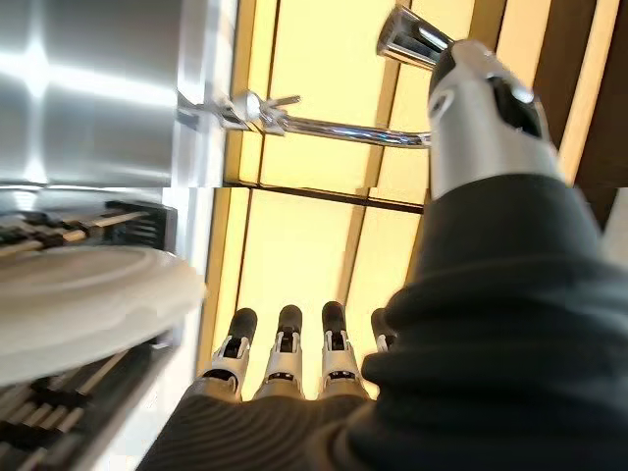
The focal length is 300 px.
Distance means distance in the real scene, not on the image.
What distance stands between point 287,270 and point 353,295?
15.4 cm

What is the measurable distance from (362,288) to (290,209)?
0.226 m

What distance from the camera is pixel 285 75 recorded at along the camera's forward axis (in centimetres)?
54.2

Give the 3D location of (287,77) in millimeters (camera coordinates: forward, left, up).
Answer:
(543, 44, 293)

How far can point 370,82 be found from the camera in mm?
547

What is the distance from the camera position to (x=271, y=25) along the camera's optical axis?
524 millimetres

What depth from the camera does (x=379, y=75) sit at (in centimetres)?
54.5

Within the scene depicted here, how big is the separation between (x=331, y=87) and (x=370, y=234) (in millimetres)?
282

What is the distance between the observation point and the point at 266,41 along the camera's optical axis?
0.530 m

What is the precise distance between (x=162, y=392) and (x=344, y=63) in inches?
24.01

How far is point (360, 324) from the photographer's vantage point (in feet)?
2.138

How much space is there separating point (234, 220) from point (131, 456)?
14.68 inches

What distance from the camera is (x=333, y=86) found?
0.546 m

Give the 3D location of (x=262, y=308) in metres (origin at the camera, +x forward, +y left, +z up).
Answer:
(0.619, 0.103, -0.143)

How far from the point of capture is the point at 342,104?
0.553 meters

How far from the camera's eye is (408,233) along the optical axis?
0.593 metres

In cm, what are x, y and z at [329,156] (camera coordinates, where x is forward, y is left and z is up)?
(57.0, -3.2, 15.8)

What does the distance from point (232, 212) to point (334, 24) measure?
377 millimetres
